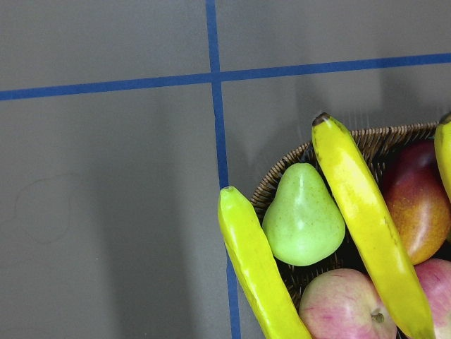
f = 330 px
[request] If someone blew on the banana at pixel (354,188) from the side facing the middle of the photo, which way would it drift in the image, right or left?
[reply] right
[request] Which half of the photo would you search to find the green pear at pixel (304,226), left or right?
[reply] right
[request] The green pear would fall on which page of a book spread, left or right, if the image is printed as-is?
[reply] right
